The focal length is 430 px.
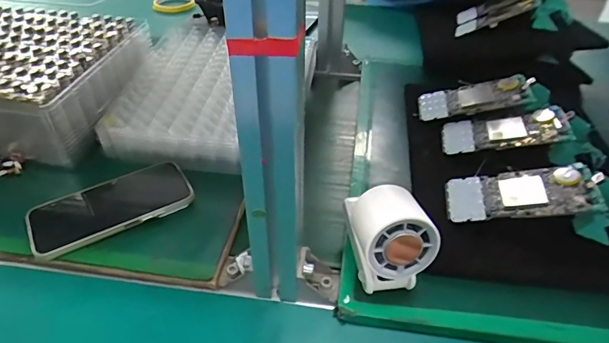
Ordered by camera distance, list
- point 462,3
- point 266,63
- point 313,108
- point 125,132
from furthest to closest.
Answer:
1. point 462,3
2. point 313,108
3. point 125,132
4. point 266,63

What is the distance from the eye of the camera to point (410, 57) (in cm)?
81.9

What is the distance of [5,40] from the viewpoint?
57.1 centimetres

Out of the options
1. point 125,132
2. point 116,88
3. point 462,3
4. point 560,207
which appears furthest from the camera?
point 462,3

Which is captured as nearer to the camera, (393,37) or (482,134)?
(482,134)

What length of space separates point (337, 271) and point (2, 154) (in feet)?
1.418

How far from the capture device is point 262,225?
1.126 feet

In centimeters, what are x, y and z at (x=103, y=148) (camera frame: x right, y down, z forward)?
(-24.6, -2.8, 53.1)

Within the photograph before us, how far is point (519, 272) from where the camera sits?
1.406ft

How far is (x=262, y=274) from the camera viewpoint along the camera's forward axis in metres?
0.386

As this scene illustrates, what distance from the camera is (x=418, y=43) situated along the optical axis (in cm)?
83.7

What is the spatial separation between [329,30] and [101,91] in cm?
35.4

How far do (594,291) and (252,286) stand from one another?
1.075 feet

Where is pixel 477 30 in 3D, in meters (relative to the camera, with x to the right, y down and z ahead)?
(0.293, -0.240, 0.737)

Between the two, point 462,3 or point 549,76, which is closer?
point 549,76

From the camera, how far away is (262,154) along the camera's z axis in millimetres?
296

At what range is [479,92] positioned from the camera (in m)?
0.596

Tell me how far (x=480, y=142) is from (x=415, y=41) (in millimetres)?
381

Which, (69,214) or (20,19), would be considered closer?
(69,214)

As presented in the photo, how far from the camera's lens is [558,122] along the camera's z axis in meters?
0.509

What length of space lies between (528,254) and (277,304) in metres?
0.246

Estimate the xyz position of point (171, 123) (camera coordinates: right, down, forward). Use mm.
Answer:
(-161, -58, 526)
